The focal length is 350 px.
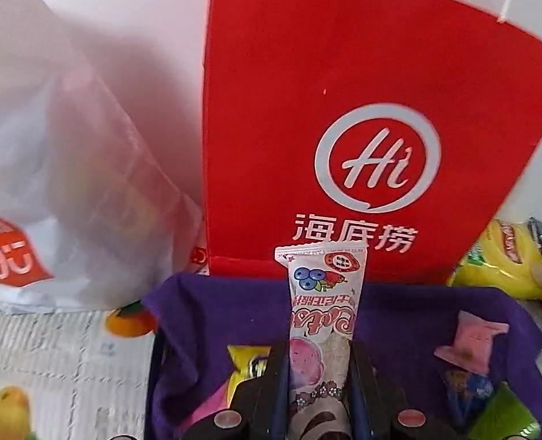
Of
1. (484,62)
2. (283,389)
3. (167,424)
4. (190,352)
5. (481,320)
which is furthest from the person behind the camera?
(481,320)

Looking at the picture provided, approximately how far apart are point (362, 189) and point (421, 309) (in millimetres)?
149

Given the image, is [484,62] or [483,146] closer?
[484,62]

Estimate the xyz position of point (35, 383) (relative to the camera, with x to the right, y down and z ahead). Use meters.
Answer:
(-0.204, 0.127, 0.225)

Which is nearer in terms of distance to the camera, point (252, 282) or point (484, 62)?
point (484, 62)

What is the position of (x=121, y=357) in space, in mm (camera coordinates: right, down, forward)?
(-126, 107, 255)

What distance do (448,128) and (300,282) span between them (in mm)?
149

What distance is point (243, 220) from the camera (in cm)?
25.7

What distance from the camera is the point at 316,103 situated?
195 mm

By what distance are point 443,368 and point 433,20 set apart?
27.6cm

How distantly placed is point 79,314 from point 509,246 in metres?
0.464

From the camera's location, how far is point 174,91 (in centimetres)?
28.5

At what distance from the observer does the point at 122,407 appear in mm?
225

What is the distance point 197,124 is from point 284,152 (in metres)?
0.125

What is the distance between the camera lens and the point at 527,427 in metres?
0.170

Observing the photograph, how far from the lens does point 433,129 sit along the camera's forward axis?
0.201m

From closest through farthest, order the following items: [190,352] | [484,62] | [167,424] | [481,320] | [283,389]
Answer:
[283,389] → [484,62] → [167,424] → [190,352] → [481,320]

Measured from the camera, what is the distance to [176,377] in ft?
0.757

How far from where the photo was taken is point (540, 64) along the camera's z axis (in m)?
0.156

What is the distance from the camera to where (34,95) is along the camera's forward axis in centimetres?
15.4

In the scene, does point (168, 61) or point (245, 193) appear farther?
point (168, 61)

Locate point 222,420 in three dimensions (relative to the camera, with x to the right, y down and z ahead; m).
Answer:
(-0.013, 0.047, 0.074)

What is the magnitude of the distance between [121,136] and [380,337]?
0.270m
